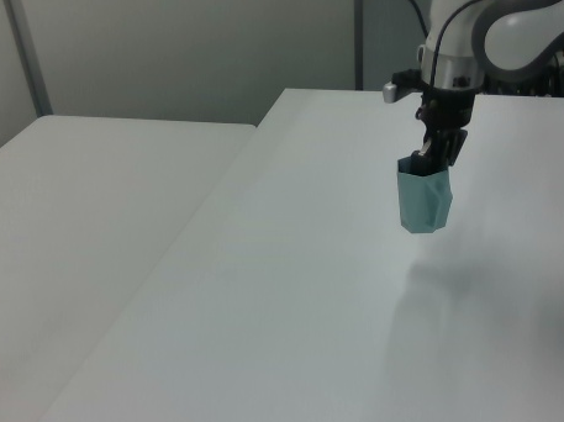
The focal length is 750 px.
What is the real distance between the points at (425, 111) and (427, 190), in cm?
13.4
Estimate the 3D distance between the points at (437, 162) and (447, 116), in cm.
8.3
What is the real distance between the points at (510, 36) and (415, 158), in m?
0.26
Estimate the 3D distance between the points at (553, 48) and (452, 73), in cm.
16.4
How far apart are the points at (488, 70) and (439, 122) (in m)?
0.15
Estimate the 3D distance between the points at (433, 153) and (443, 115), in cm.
6.7
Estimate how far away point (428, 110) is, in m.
1.10
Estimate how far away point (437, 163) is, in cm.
115.1
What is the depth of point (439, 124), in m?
1.10
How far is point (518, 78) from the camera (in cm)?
94.3
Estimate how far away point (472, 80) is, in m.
1.05
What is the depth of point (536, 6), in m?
0.89
